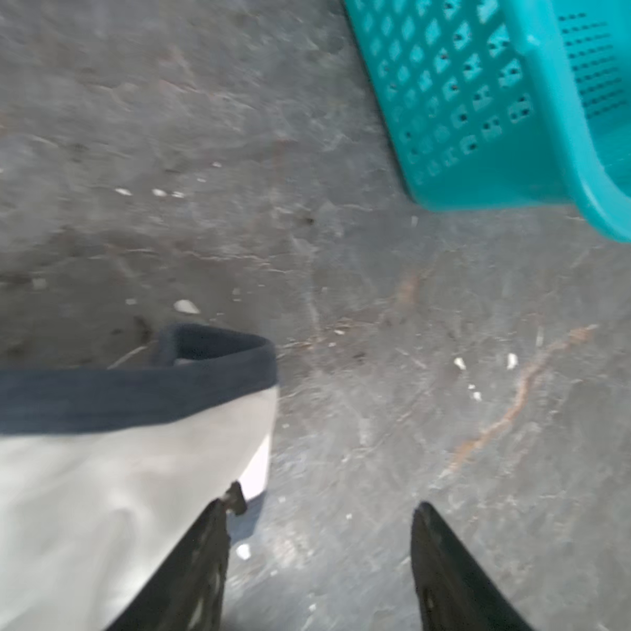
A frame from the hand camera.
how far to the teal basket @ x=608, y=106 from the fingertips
about 0.384 meters
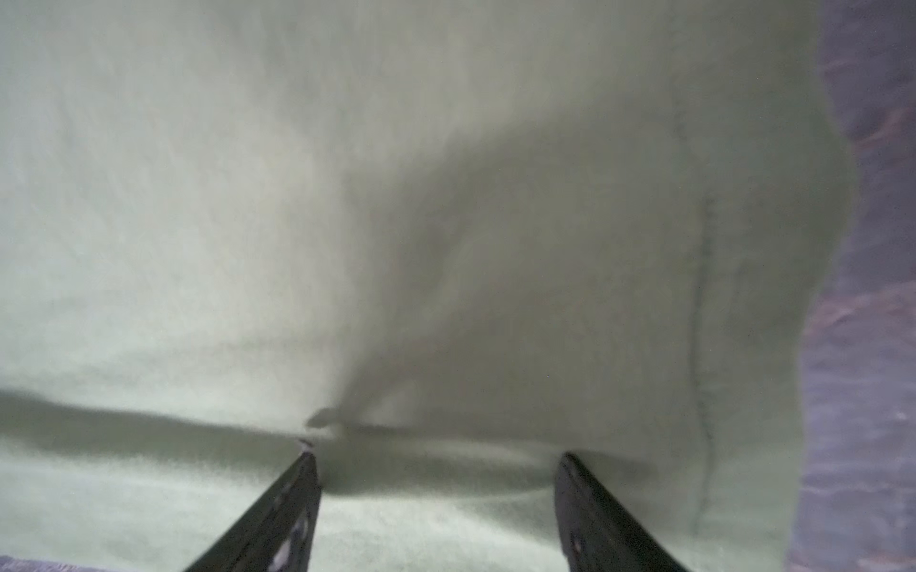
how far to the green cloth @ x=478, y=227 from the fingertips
about 0.066 meters
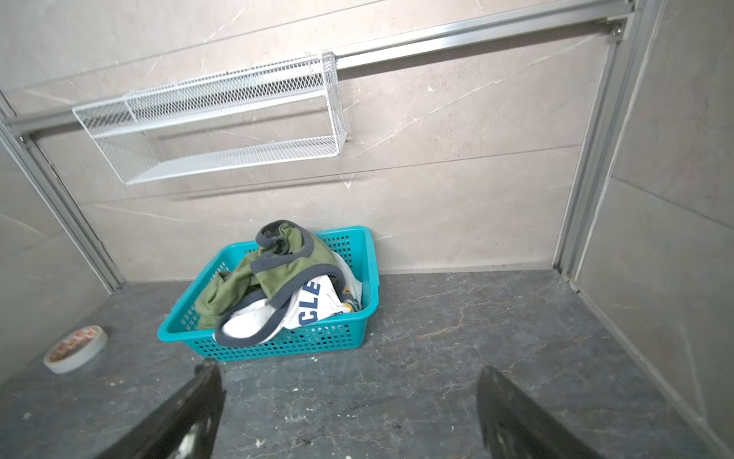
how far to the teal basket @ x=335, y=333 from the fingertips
about 0.328 meters
